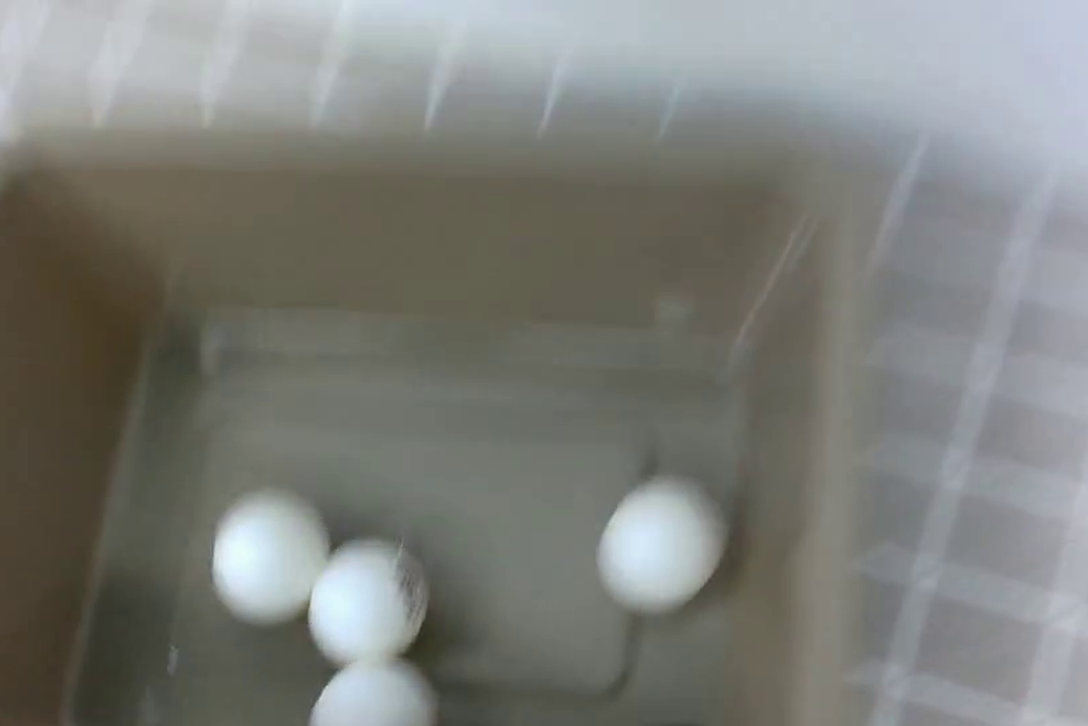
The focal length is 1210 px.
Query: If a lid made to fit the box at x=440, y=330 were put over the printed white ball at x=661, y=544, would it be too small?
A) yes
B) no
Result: B
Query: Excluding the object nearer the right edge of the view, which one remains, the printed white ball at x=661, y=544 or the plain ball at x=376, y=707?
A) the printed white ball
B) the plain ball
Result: B
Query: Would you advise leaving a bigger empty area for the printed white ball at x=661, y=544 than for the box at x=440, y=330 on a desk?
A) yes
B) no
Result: B
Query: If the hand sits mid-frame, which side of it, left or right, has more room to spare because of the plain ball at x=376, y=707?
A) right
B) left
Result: A
